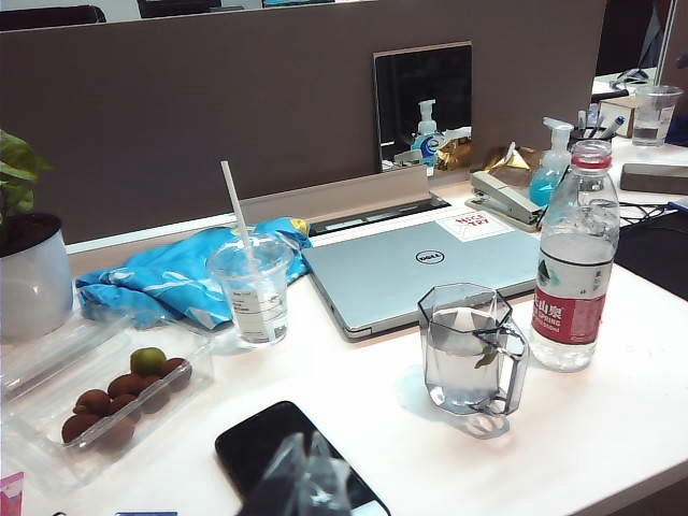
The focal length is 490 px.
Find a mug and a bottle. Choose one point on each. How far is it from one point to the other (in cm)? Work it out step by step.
Mug: pixel (468, 348), depth ~ 41.0 cm
Bottle: pixel (576, 269), depth ~ 44.2 cm
Difference across the image ~ 12.4 cm
Depth difference = 44.2 - 41.0 = 3.2 cm
Straight-line distance = sqrt(difference across the image**2 + depth difference**2) = sqrt(12.4**2 + 3.2**2) = 12.8 cm
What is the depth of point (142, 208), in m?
0.844
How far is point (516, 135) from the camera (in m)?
1.036
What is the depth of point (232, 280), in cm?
51.4
